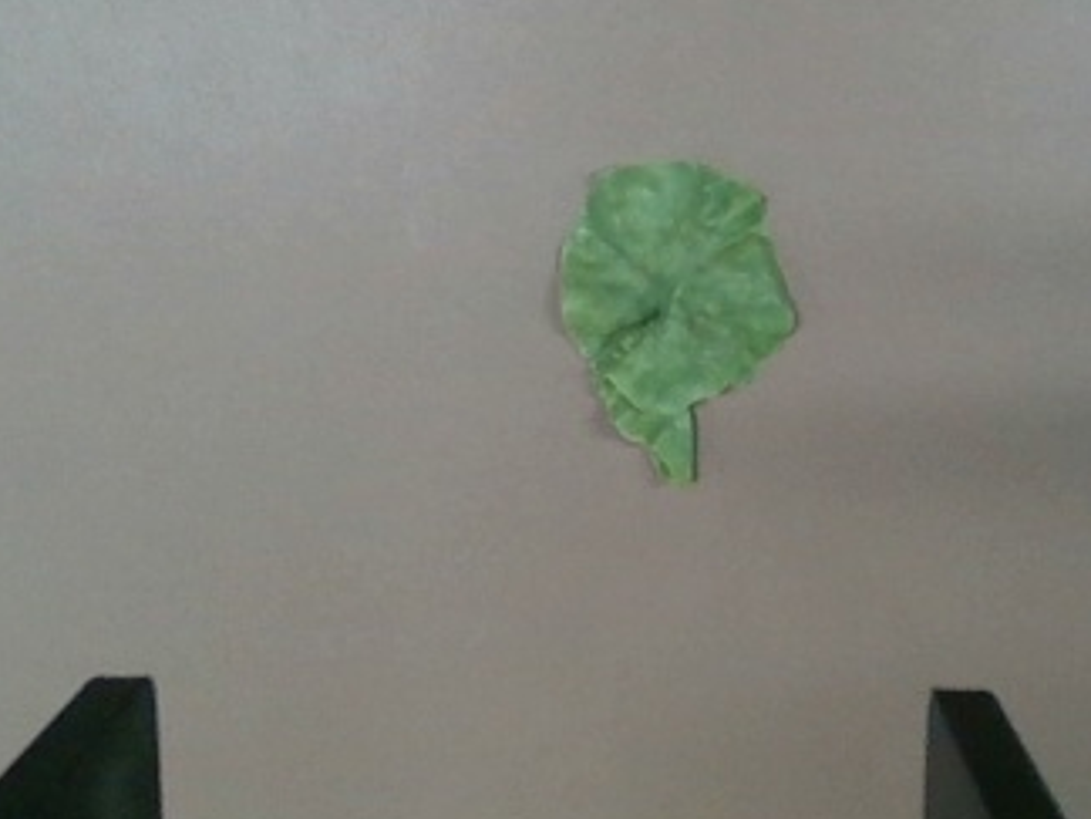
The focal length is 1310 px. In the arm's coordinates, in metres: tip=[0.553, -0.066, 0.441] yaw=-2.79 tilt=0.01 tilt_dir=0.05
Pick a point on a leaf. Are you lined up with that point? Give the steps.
Leaf: at (671, 281)
Going straight down, the gripper lands at: (617, 315)
Offset right in the image ≈ 0.025 m
Offset up in the image ≈ 0.015 m
Image right, in the arm's axes = (cos(yaw), sin(yaw)) = (cos(-2.79), sin(-2.79)) = (-0.939, -0.344)
Image up, in the arm's axes = (-sin(yaw), cos(yaw)) = (0.344, -0.939)
Move = offset right * image right + offset up * image up = 0.025 * (-0.939, -0.344) + 0.015 * (0.344, -0.939) = (-0.018, -0.023) m
Target = tip + move = (0.553, -0.066) + (-0.018, -0.023) = (0.535, -0.089) m
Length of the move = sqrt((-0.018)^2 + (-0.023)^2) = 0.029 m
Lined up (within 0.02 m)? 0.029 >= 0.02, so no
